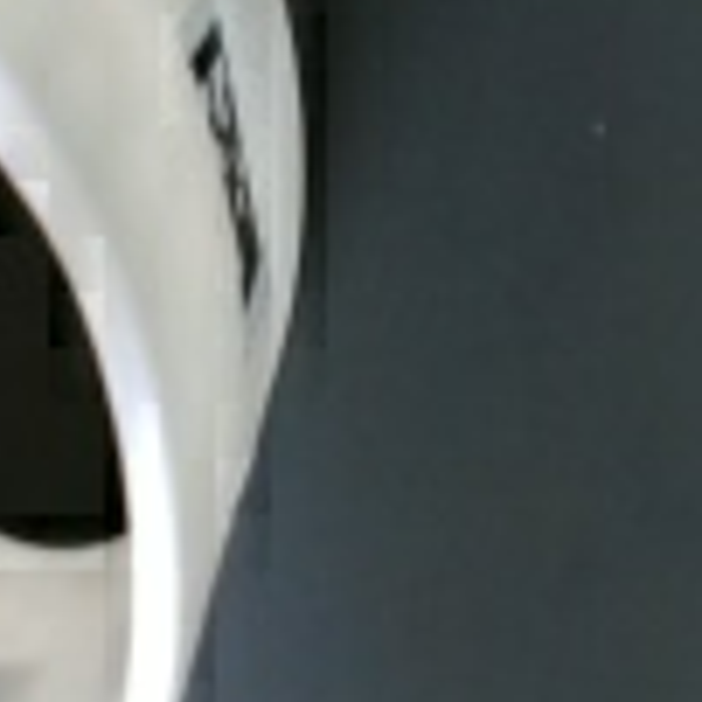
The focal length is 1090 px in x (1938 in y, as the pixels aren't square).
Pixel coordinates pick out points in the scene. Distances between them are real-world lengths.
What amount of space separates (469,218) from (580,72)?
0.024 metres

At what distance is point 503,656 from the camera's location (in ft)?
0.693

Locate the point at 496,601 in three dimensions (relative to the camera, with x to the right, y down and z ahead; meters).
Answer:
(0.027, 0.027, 0.209)

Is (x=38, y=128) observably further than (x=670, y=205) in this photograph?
No

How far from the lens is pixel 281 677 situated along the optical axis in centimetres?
20.9

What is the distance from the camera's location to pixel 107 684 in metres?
0.151

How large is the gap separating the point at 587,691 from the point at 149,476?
13.6cm

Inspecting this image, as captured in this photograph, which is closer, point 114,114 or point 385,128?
point 114,114

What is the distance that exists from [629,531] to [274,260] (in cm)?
8.0

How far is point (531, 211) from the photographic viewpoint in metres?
0.199

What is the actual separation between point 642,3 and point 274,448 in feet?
0.258

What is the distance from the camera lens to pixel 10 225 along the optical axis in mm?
191

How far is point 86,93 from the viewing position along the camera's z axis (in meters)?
0.103

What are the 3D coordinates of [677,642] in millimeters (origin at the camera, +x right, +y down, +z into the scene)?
(62, 31, 213)

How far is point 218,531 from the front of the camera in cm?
12.7

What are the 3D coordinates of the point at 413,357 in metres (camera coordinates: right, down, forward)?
(0.011, 0.001, 0.201)

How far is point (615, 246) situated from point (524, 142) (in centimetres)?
2.0

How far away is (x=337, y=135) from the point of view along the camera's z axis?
0.194 metres

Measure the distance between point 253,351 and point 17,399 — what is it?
68mm

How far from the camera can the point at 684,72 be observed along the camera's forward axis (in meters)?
0.197

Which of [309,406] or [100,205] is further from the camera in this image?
[309,406]
